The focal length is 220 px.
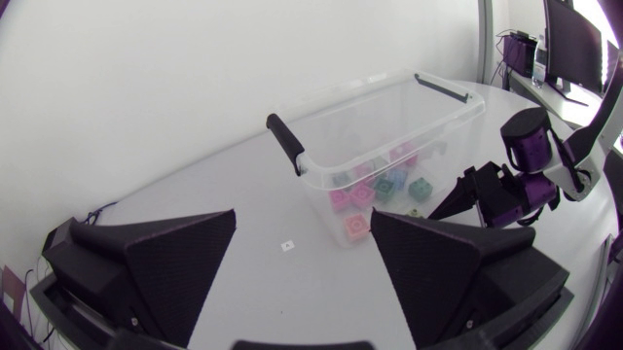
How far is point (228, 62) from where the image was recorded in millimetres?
500

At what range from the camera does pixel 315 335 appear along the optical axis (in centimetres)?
20.6

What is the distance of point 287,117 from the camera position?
1.022 feet

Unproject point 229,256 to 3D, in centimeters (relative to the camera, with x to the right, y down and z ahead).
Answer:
(-12.1, 16.2, 32.7)

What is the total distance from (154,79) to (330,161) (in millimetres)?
465

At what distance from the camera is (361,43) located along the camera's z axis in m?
0.62

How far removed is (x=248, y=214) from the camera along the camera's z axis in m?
0.40

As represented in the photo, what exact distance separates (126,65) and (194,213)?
1.322 ft

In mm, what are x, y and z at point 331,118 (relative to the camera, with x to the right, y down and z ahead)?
(46, -64, 341)

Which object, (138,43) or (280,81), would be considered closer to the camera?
(138,43)

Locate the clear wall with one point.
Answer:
(375, 190)

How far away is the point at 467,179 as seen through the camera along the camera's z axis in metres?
0.25

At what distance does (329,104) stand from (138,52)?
1.552 ft

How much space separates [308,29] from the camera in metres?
0.54

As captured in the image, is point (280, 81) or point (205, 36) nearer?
point (205, 36)

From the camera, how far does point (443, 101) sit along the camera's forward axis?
0.31m

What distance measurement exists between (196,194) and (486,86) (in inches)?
43.19

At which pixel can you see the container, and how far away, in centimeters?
(390, 107), 37.9 centimeters

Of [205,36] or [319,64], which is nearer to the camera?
[205,36]
